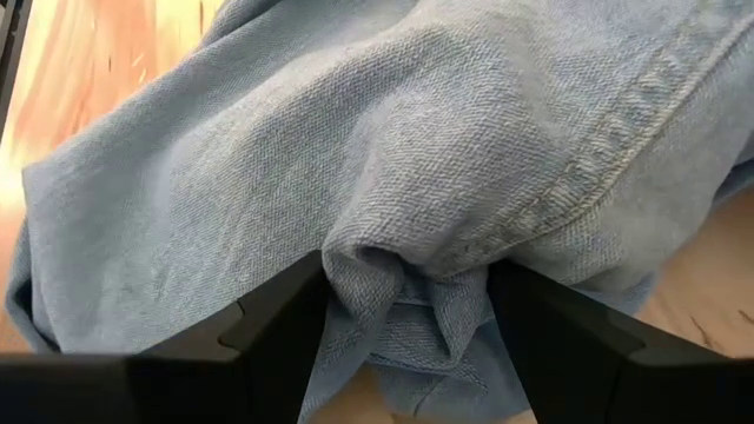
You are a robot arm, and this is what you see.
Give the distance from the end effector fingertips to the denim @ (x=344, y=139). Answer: approx 4.3 centimetres
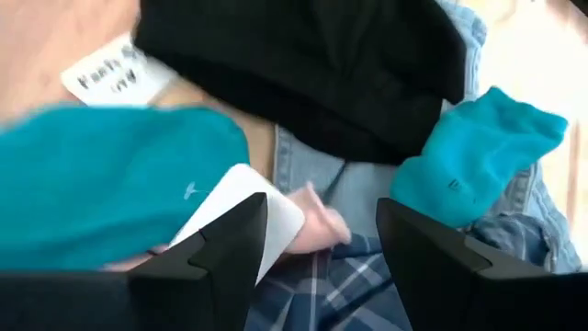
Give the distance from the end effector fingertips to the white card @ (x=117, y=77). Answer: approx 13.3 centimetres
